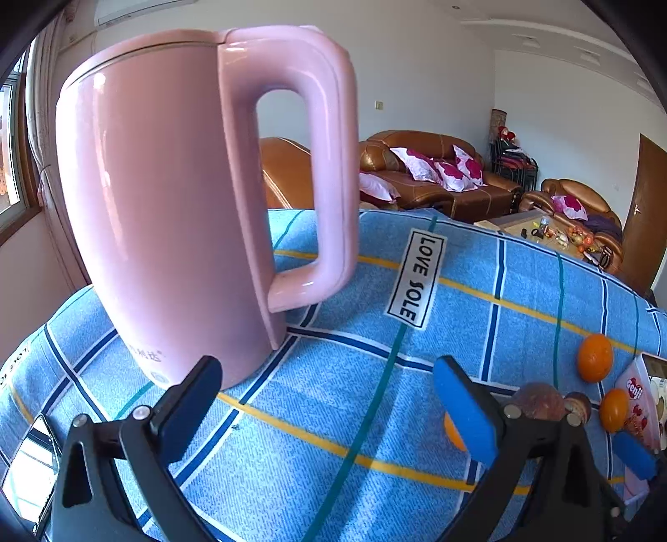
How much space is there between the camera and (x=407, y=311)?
0.201 metres

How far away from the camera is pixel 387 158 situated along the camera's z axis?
1972mm

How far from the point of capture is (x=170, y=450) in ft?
0.187

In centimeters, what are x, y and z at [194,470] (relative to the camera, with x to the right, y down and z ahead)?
(-7.8, 11.0, 10.7)

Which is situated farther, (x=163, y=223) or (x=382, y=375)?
(x=382, y=375)

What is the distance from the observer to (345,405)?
0.149 metres

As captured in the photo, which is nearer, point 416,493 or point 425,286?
point 416,493

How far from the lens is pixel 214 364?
99 millimetres

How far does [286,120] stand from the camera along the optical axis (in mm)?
1764

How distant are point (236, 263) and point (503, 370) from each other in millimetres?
209

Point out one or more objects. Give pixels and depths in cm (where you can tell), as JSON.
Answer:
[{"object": "large orange", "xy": [595, 357]}, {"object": "pink kettle", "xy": [179, 200], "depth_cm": 9.5}]

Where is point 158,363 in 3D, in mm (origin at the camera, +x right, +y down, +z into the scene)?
(-106, 50, 130)

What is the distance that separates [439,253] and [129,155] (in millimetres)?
238

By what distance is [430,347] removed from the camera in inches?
7.17

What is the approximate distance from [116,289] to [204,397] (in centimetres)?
7.6

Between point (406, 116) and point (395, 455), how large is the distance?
9.777 ft

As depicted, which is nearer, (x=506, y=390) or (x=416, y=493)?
(x=416, y=493)

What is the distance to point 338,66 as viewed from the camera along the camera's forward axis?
0.262 ft
